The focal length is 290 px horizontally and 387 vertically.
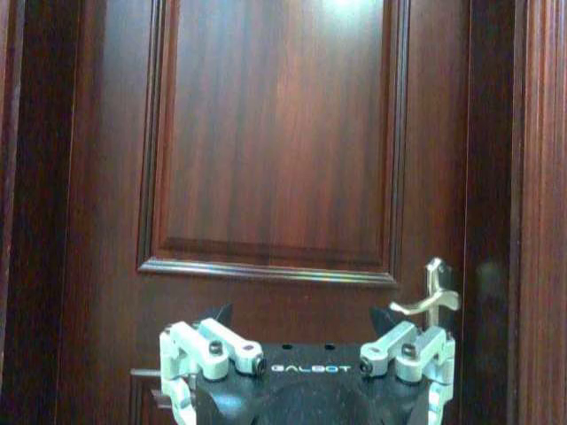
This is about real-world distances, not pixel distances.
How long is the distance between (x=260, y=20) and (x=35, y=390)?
55.3 cm

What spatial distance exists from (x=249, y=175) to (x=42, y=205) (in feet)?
0.996

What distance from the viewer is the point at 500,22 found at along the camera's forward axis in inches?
17.68

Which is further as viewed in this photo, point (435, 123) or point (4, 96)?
point (435, 123)

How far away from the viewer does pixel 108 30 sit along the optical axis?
478 millimetres

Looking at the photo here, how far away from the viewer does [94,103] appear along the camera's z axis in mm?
472

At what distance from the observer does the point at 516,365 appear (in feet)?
1.294

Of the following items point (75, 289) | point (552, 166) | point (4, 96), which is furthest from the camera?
point (75, 289)

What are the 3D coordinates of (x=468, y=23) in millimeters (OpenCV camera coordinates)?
(321, -260, 511)

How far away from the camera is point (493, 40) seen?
459 millimetres

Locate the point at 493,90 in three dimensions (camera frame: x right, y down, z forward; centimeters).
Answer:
(32.4, -15.0, 45.1)

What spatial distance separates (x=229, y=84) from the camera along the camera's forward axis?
0.490 m

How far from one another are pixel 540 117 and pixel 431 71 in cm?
17.1

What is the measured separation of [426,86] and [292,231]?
1.001ft

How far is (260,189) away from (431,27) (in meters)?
0.373

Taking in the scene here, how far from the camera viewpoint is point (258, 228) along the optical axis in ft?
1.591

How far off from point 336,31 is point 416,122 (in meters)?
0.186

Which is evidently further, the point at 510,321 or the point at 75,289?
the point at 75,289

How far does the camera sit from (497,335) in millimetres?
420

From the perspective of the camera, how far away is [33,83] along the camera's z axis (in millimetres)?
396

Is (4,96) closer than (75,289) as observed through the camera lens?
Yes

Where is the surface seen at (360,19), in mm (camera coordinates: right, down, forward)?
(127, -261, 506)

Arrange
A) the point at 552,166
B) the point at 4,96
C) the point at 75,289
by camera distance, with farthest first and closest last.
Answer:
the point at 75,289 → the point at 552,166 → the point at 4,96
